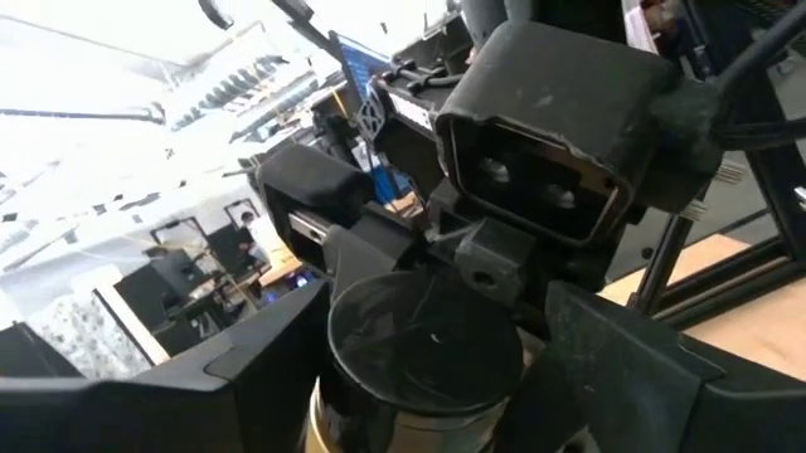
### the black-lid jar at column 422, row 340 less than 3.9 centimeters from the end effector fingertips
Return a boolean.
True

